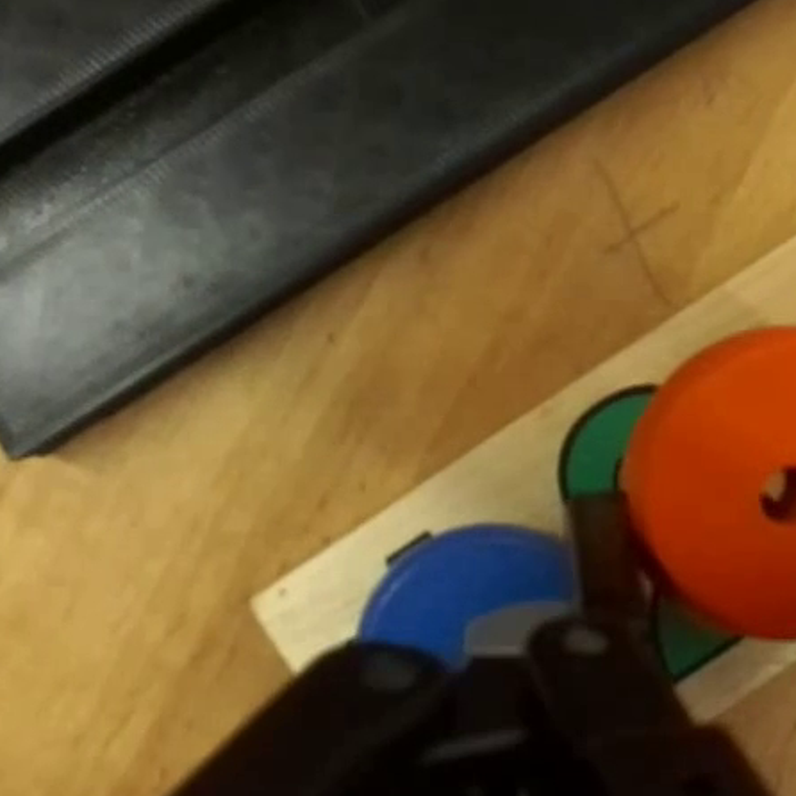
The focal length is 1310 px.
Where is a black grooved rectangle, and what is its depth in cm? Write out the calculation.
Pixel: (375, 131)
Edge pixels: (361, 34), (459, 187)
Size in pixels = sqrt((459 - 361)**2 + (187 - 34)**2) = 182 px
Real size ~ 2.5 cm
Distance from the camera = focal length * real size / size in pixels = 1310 * 2.5 / 182 = 18.0 cm
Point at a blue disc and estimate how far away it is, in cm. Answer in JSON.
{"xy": [470, 573], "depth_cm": 17.2}
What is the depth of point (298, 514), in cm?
19.8
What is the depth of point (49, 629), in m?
0.195
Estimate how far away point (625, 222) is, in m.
0.201
